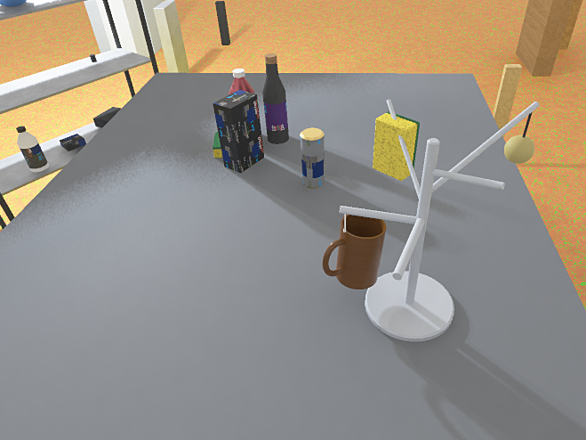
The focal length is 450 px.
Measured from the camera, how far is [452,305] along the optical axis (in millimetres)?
742

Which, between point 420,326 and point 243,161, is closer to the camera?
point 420,326

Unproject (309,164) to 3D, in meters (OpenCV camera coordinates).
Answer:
(0.036, -0.126, 1.013)

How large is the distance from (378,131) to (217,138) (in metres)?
0.611

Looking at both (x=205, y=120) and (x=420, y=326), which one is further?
(x=205, y=120)

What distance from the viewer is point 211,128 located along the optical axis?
52.23 inches

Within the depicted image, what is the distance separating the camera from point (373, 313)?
74.0 cm

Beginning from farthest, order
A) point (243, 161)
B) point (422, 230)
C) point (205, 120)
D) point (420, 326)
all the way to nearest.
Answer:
point (205, 120), point (243, 161), point (420, 326), point (422, 230)

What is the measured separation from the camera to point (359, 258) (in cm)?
68.9

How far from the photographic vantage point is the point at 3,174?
1.815 m

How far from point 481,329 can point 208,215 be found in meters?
0.598

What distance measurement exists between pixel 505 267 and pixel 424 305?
7.75 inches

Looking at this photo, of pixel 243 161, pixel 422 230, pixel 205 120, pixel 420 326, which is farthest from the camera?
pixel 205 120

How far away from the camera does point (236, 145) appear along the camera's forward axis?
1.078 m

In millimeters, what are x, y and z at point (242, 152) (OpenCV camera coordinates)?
(-124, -165, 1103)

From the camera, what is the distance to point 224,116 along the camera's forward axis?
104.6 cm

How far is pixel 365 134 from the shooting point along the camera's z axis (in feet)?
4.086

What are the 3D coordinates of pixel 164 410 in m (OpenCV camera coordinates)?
(-0.183, 0.272, 0.648)

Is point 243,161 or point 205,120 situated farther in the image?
point 205,120

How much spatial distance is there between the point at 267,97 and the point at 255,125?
0.097 m

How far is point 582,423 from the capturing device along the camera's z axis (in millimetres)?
587

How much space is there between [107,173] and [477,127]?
3.306 feet

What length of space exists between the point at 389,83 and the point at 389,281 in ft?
3.080
